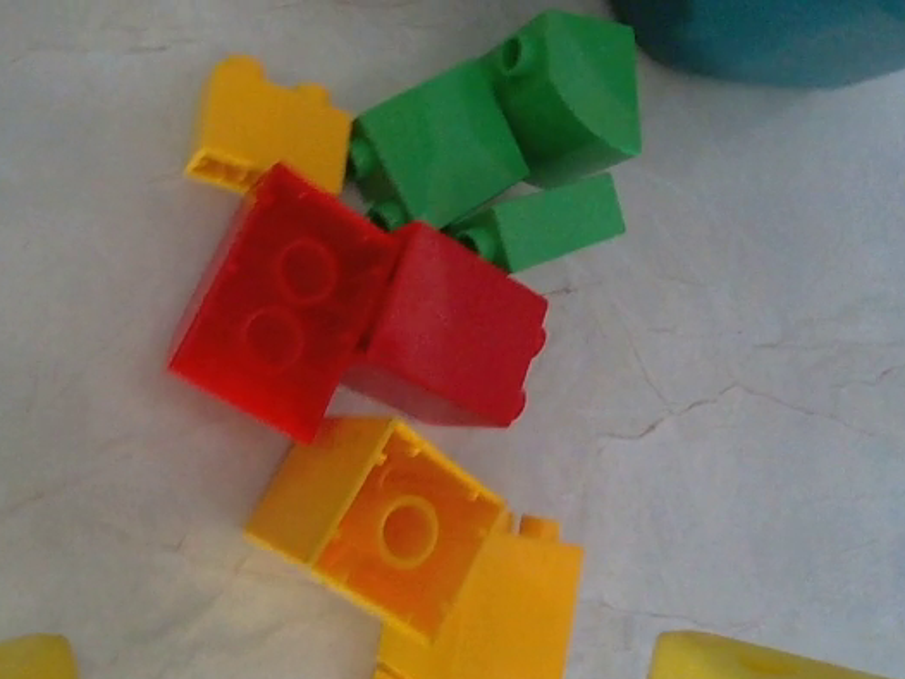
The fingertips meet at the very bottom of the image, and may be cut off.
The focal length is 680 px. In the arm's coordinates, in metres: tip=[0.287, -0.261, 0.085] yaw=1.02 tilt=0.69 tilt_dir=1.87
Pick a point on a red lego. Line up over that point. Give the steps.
Red lego: at (456, 336)
Going straight down, the gripper lands at: (219, 583)
Gap right in the picture ≈ 0.040 m
Gap up in the picture ≈ 0.054 m
Picture right, in the arm's axes = (cos(yaw), sin(yaw)) = (cos(1.02), sin(1.02)) = (0.523, 0.852)
Picture up, in the arm's axes = (-sin(yaw), cos(yaw)) = (-0.852, 0.523)
Move = gap right × picture right + gap up × picture up = 0.040 × (0.523, 0.852) + 0.054 × (-0.852, 0.523) = (-0.025, 0.062) m
Target = tip + move = (0.287, -0.261) + (-0.025, 0.062) = (0.262, -0.199) m
Length of the move = √((-0.025)² + 0.062²) = 0.067 m
Lined up before moving (within 0.02 m)? 0.067 ≥ 0.02, so no
